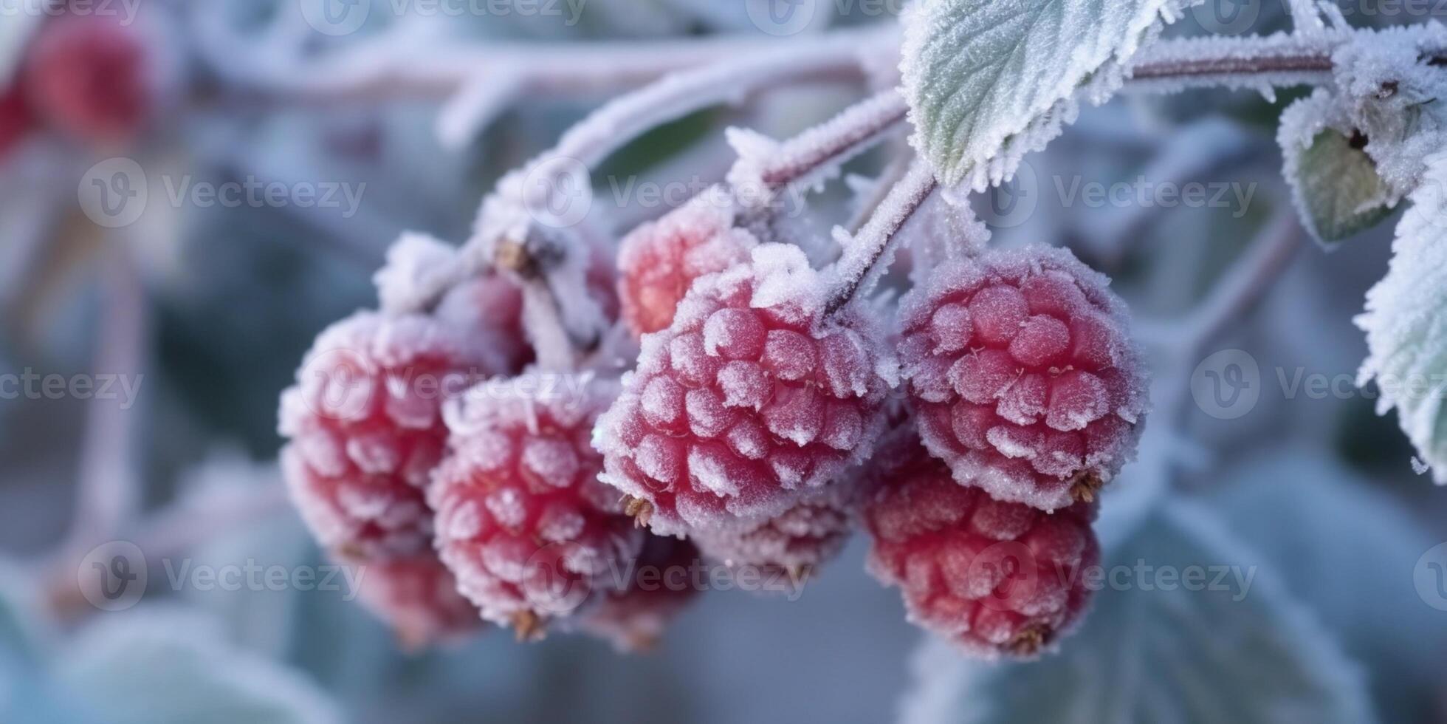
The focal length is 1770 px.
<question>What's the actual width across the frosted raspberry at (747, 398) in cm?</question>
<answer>About 2.0cm.</answer>
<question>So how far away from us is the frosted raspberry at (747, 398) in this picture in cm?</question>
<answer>About 11.6cm.</answer>
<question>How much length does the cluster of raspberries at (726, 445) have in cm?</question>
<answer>About 6.1cm.</answer>
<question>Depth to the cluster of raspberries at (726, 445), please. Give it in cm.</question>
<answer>About 11.7cm.</answer>
